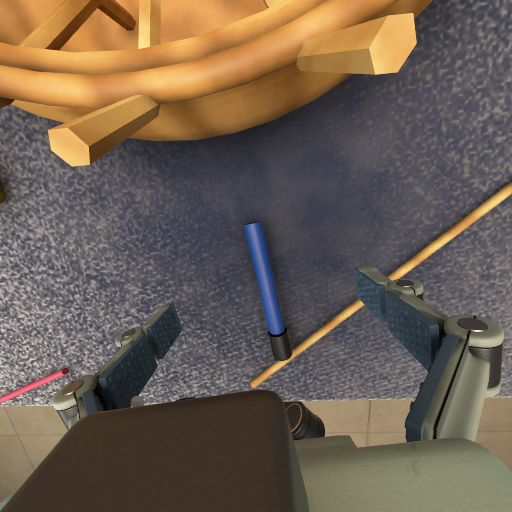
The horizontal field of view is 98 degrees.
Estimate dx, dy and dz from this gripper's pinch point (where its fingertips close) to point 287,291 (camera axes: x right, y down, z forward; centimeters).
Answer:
(2.6, 0.1, 5.3)

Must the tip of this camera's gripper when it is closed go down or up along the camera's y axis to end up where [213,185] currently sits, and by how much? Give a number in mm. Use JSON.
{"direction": "up", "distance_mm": 97}

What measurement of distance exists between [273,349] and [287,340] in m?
0.017

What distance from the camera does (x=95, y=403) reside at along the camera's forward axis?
8.9 centimetres

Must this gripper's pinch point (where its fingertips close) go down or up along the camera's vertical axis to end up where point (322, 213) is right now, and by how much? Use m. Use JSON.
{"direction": "up", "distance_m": 0.073}

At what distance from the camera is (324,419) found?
1.156m

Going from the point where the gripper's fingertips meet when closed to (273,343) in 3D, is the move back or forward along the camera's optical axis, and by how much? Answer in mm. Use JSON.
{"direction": "forward", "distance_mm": 48}

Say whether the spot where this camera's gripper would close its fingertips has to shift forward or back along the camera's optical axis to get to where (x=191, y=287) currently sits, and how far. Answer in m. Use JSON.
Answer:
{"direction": "forward", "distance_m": 0.057}

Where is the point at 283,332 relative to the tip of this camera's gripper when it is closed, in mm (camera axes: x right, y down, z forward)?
(23, 45, 61)

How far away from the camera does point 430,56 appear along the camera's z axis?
0.544 ft

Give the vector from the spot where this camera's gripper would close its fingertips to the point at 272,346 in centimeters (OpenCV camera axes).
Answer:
(1.1, 5.6, 5.1)

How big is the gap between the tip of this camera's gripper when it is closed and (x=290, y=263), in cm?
5.9

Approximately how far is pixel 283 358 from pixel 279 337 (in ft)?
0.079

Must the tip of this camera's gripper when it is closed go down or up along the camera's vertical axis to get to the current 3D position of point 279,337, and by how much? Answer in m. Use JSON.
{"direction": "down", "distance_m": 0.044}

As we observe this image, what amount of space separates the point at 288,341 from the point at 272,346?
17 mm

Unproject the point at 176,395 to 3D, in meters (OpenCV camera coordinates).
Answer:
(-0.095, 0.166, 0.264)

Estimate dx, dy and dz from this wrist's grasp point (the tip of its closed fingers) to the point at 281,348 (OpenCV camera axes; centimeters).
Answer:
(1.9, 5.6, 4.7)

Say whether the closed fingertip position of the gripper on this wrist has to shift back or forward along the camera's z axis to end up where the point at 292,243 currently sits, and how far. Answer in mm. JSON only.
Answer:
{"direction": "forward", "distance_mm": 40}

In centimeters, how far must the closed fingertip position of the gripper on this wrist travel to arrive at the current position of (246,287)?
5.6

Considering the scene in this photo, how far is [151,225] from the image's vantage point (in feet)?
0.691
